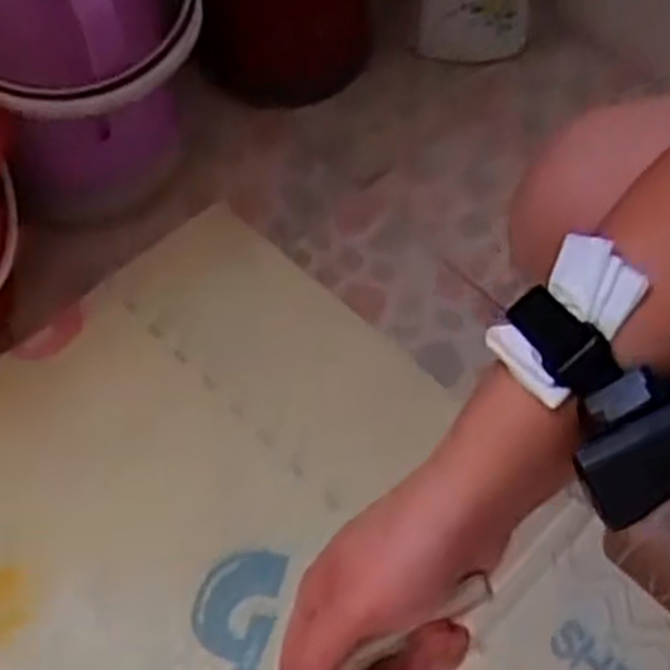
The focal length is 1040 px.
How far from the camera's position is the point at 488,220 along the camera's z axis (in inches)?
36.34

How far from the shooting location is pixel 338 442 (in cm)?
77.9

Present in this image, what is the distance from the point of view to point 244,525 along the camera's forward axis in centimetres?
74.2

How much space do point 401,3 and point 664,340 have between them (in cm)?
80.8

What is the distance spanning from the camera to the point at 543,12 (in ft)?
3.176

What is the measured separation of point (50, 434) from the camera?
77.8cm

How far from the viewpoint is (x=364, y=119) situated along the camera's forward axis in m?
0.986

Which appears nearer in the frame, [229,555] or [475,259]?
[229,555]

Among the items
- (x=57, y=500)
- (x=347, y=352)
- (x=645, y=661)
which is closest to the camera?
(x=645, y=661)

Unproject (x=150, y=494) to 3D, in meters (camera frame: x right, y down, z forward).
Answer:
(-0.129, 0.112, 0.753)

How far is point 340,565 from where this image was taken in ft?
1.415

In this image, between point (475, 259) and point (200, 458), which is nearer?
point (200, 458)

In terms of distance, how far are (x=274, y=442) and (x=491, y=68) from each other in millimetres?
449

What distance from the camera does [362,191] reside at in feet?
3.049

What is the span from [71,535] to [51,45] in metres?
0.339

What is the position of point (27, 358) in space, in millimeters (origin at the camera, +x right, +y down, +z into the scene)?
(-243, 18, 846)

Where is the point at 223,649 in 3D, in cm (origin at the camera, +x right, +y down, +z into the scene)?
(-7.2, 20.6, 70.1)

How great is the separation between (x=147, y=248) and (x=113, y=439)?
0.182 m

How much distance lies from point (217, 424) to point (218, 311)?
0.364ft

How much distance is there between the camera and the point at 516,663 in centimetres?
69.0

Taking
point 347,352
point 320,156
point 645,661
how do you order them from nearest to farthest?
point 645,661
point 347,352
point 320,156

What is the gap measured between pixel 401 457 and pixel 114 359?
0.238 m

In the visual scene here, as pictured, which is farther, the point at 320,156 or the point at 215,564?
the point at 320,156
